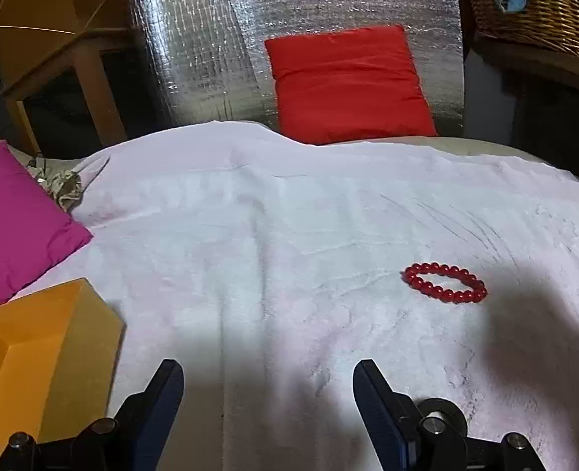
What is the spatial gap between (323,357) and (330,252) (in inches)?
4.69

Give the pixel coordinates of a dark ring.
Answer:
[450,410]

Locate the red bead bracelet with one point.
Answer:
(446, 283)

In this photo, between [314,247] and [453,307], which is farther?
[314,247]

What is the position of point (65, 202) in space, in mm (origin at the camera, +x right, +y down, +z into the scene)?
(-447, -85, 503)

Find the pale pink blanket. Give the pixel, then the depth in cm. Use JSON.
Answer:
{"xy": [317, 221], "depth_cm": 34.9}

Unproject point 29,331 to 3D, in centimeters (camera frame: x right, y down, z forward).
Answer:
(-27.9, 9.1, 23.3)

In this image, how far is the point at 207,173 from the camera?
52.0 centimetres

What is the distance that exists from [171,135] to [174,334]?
0.515m

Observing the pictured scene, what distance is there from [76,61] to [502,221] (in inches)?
40.88

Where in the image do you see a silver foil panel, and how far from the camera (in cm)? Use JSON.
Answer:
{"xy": [216, 40], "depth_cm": 81.9}

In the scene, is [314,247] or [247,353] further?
[314,247]

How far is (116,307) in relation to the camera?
0.918ft

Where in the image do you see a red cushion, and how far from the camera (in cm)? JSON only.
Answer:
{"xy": [347, 83], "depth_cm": 72.5}

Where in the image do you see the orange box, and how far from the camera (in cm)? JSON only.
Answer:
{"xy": [15, 367], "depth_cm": 21.4}

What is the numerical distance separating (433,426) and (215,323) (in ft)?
0.674

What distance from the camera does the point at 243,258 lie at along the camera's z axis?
0.313 meters

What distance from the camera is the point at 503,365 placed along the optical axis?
0.164 meters

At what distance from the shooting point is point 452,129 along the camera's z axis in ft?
3.002

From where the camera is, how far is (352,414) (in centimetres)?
16.2

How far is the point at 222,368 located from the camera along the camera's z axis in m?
0.205

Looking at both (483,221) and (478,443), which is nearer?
(478,443)

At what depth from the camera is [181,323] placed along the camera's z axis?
249mm
